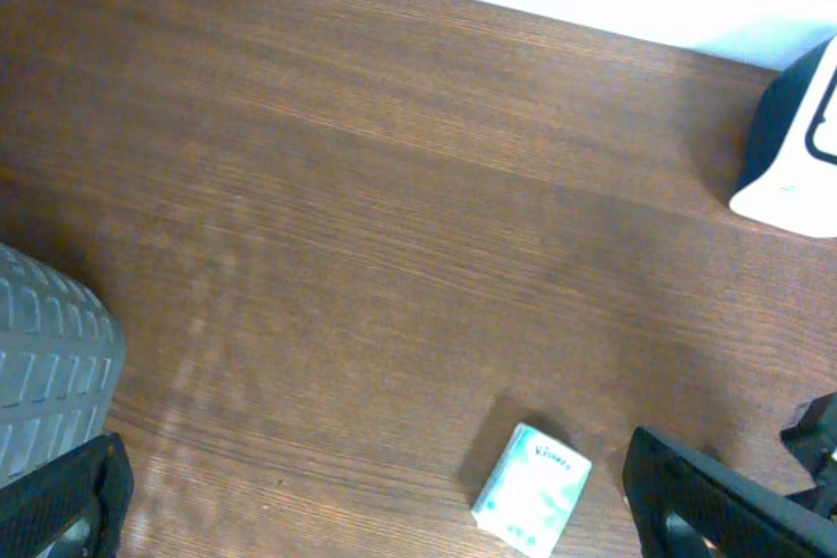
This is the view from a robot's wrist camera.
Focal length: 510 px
Which side of the fingers is the grey ribbed basket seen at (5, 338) on, and how far over? No need to be exact. Answer: 17 centimetres left
what's the forward distance to the grey ribbed basket from the fingertips along the approach axis
No need to be exact. Answer: 12 centimetres
